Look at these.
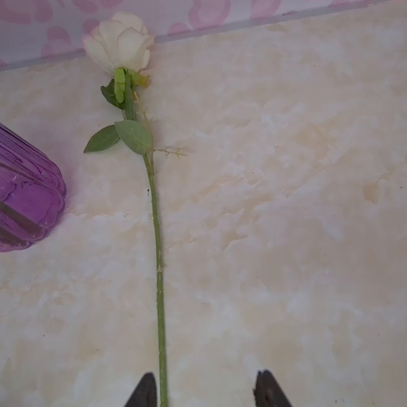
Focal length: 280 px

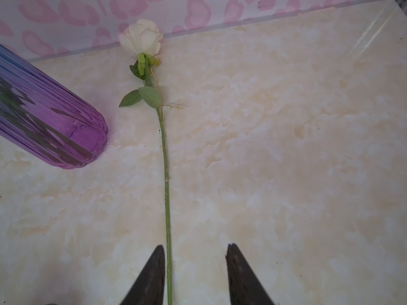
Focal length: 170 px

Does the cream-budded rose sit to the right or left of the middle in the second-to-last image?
left
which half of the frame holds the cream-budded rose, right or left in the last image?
left
